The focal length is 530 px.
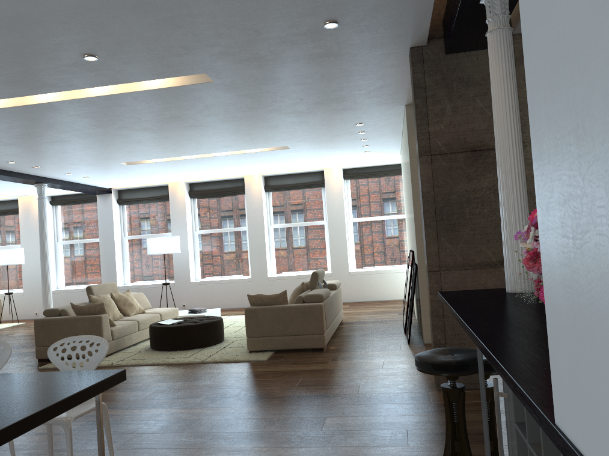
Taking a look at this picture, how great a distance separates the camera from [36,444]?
3940 mm

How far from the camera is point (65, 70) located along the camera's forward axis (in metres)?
4.66

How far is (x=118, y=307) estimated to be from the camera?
28.2ft

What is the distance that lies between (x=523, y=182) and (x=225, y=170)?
8404mm

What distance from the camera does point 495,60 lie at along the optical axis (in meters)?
3.38

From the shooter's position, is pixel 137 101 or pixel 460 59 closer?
pixel 460 59

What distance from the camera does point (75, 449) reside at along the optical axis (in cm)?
377

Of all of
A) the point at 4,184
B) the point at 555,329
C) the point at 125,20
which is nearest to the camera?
the point at 555,329

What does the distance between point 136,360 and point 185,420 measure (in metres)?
2.79

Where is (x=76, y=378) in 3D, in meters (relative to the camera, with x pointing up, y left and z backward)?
(-0.77, 1.16, -2.72)

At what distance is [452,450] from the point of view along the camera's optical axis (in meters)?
2.78

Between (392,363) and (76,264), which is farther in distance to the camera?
(76,264)

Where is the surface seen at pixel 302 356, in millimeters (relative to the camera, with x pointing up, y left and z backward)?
(-1541, 29, -6387)

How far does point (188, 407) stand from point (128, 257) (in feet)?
29.7

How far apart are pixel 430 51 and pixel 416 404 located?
2.98 meters

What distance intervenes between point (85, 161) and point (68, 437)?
270 inches

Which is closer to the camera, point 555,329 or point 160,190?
point 555,329

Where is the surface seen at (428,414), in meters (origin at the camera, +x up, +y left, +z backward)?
(-1.39, -0.93, -3.99)

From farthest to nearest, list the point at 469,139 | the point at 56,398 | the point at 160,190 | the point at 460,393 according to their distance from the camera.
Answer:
the point at 160,190
the point at 469,139
the point at 460,393
the point at 56,398

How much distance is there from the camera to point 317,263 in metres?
12.2

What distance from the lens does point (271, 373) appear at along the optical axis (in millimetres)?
5615

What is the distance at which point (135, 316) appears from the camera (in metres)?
8.49

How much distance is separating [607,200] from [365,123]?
7027 mm
